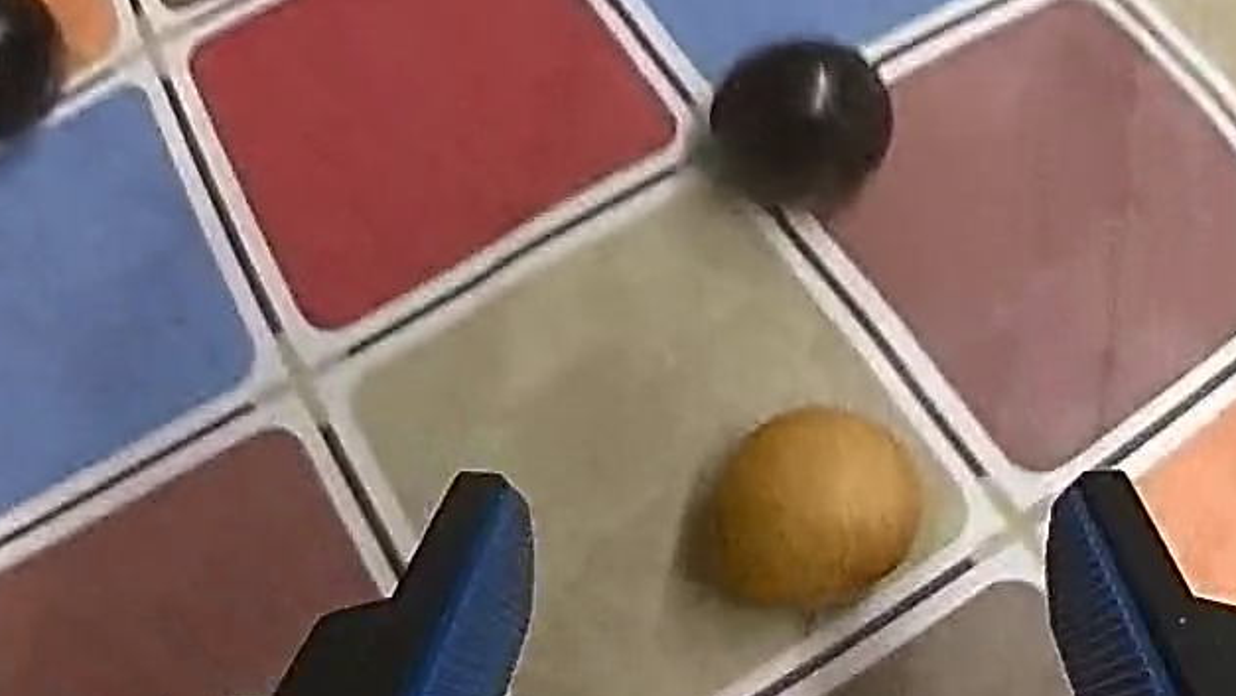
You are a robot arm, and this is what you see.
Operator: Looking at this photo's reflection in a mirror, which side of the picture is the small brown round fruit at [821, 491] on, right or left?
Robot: left
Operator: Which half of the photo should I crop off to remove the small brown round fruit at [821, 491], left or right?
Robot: right
